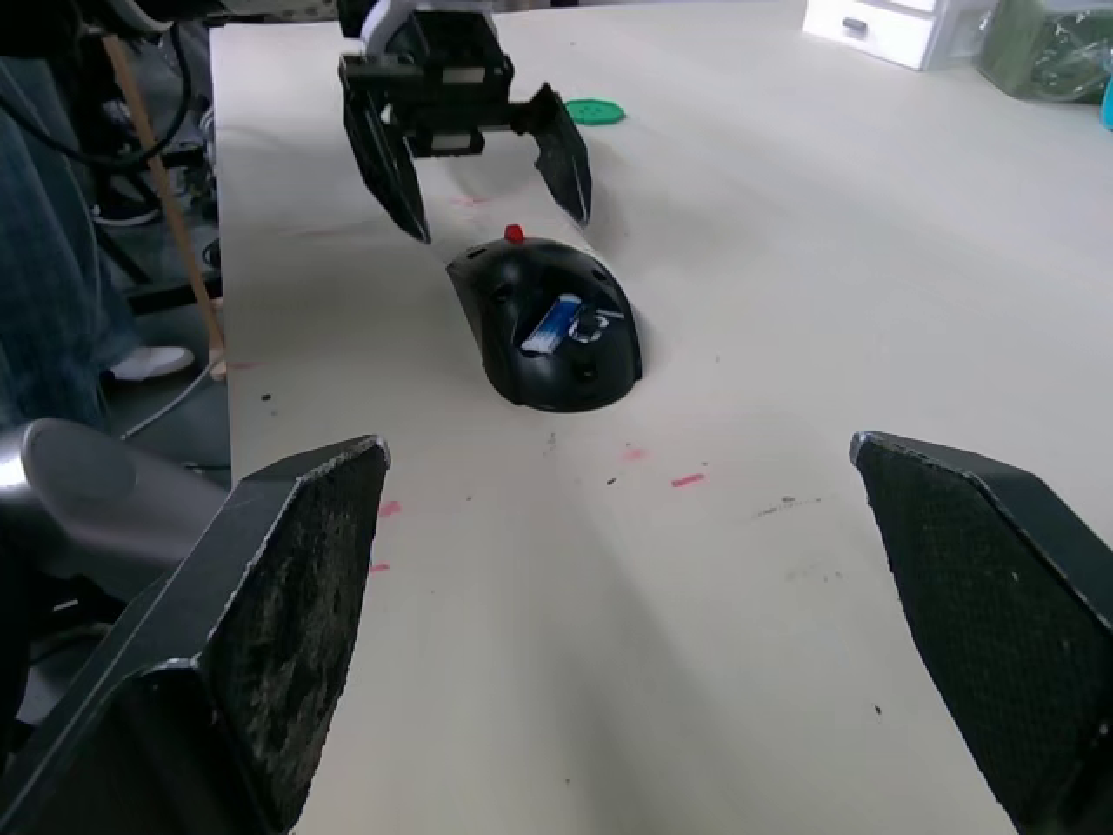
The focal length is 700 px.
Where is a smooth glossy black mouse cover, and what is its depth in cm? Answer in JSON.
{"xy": [550, 317], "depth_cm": 26.7}
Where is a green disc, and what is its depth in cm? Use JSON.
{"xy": [588, 112], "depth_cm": 52.6}
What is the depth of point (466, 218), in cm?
38.7
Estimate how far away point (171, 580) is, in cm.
6.1
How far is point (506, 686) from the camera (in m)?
0.180
